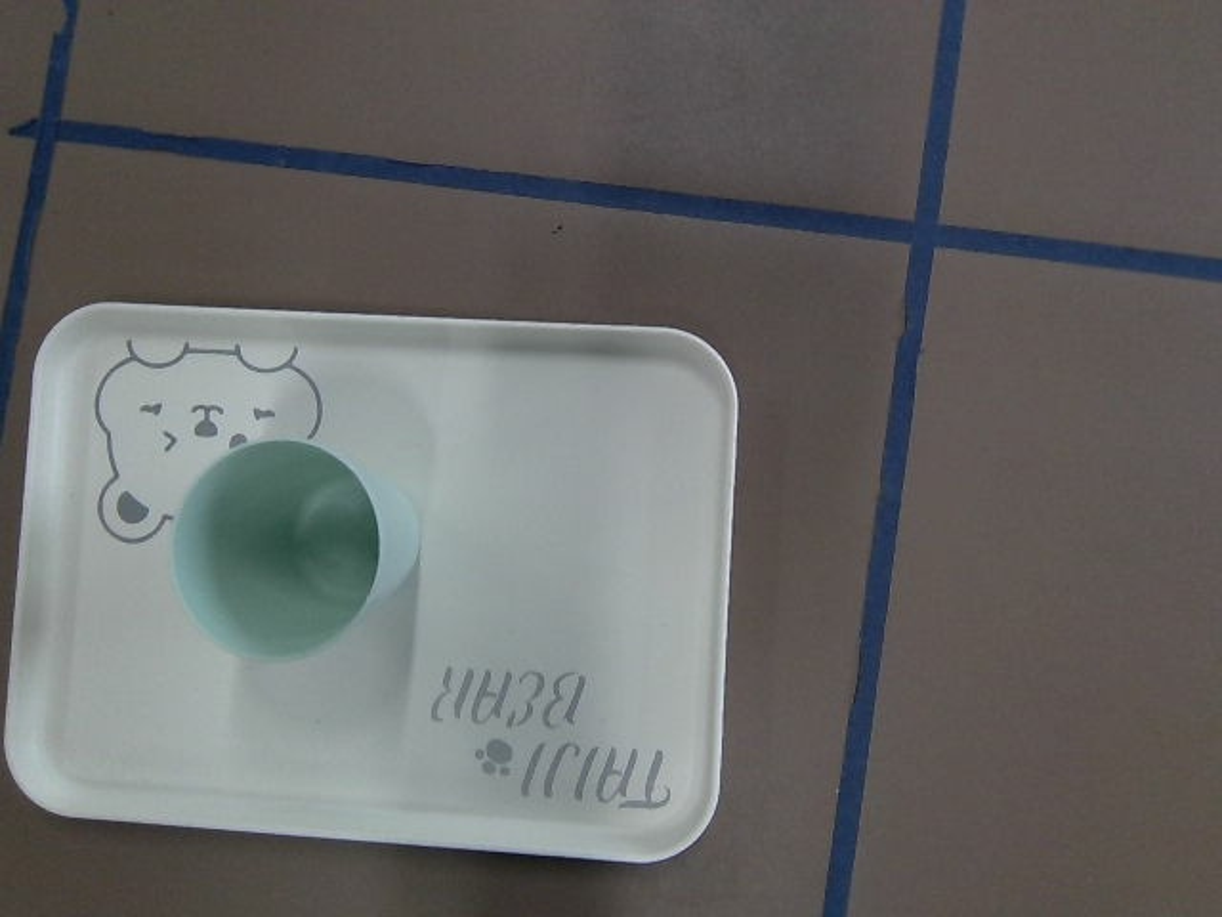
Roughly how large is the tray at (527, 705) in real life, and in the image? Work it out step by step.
Real size ≈ 31.1 cm
Opposite edges: (19, 553), (726, 600)
Apparent size = √((726 - 19)² + (600 - 553)²) = 709 px
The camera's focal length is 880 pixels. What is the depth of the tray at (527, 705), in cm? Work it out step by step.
Distance = focal length × real size / apparent size = 880 × 31.1 / 709 = 38.6 cm
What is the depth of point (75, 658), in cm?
39.0
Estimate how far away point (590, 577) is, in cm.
38.3
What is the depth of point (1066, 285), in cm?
38.3
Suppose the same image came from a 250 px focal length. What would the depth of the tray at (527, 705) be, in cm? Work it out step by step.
Distance = focal length × real size / apparent size = 250 × 31.1 / 709 = 11.0 cm
